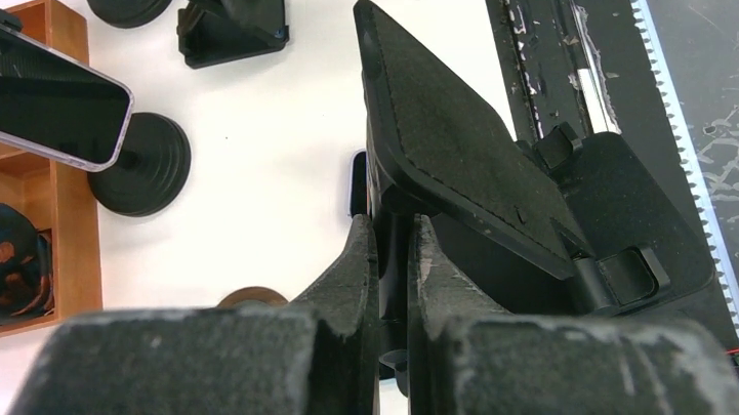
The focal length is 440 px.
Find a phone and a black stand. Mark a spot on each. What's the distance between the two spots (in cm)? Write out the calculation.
Phone: at (43, 105), depth ~ 29.5 cm
Black stand: at (137, 187), depth ~ 45.2 cm
Gap across the image ~ 6.8 cm
Depth gap = 45.2 - 29.5 = 15.7 cm
Distance = sqrt(gap across the image**2 + depth gap**2) = sqrt(6.8**2 + 15.7**2) = 17.1 cm
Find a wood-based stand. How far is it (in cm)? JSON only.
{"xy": [10, 176], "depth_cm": 47.4}
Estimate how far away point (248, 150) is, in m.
0.46
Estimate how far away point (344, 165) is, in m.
0.44
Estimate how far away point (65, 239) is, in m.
0.42
